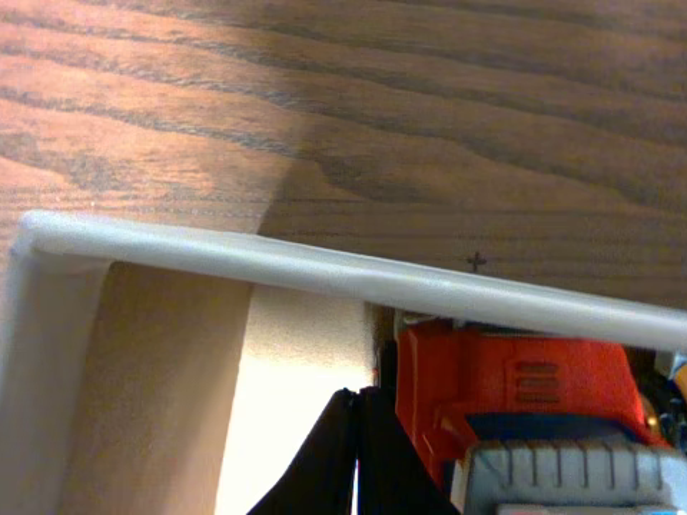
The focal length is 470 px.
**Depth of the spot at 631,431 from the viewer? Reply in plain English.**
8.8 centimetres from the camera.

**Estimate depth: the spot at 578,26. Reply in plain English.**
Somewhere near 14.0 centimetres.

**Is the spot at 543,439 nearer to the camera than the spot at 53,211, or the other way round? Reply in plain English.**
The spot at 543,439 is nearer the lens.

